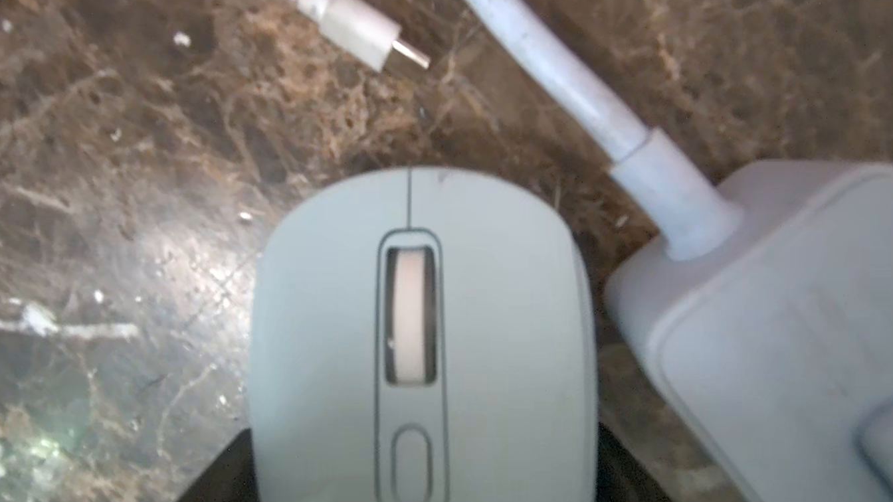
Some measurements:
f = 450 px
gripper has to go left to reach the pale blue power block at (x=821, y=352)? no
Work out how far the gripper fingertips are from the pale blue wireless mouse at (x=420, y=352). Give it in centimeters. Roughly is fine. ~4 cm
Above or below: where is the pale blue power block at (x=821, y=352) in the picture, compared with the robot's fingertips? above
